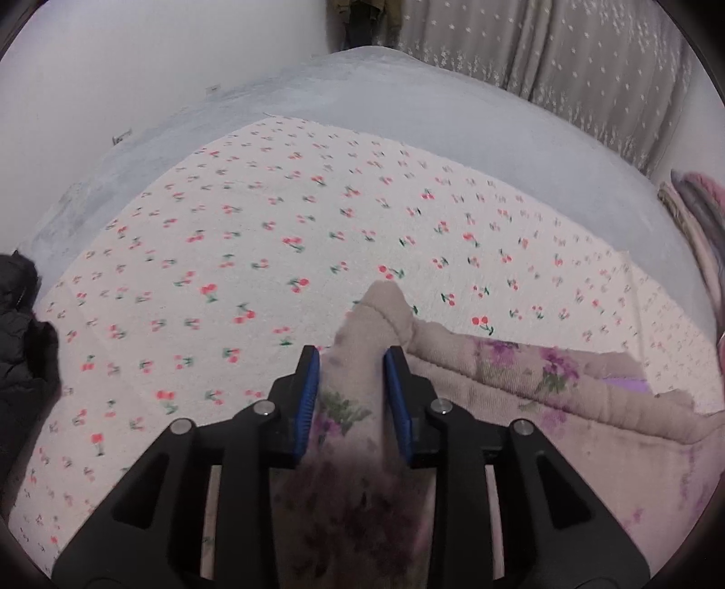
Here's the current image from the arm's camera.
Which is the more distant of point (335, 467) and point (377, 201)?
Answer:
point (377, 201)
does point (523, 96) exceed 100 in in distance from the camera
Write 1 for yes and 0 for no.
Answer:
0
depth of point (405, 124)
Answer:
16.5 in
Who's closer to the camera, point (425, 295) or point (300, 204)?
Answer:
point (425, 295)
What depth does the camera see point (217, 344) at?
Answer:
7.2 in
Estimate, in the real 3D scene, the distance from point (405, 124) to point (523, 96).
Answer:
67.5 in
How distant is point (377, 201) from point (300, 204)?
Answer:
3.1 in
